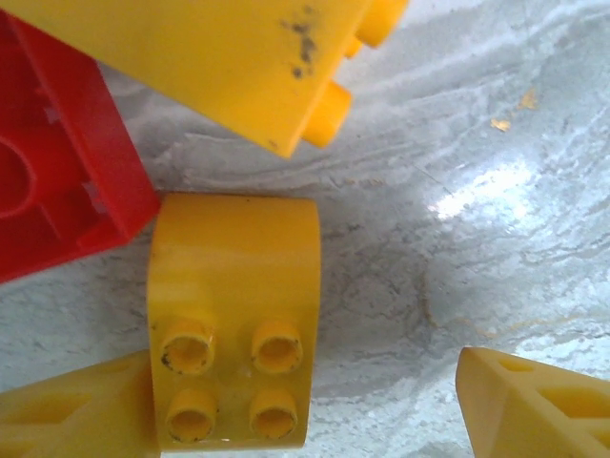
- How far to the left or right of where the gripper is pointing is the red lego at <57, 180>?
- My estimate is 4.1 centimetres to the left.
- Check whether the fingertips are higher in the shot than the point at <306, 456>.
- Yes.
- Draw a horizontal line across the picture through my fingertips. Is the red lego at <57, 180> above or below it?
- In the picture, the red lego at <57, 180> is above the fingertips.
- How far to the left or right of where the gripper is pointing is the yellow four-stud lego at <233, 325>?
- My estimate is 1.5 centimetres to the left.
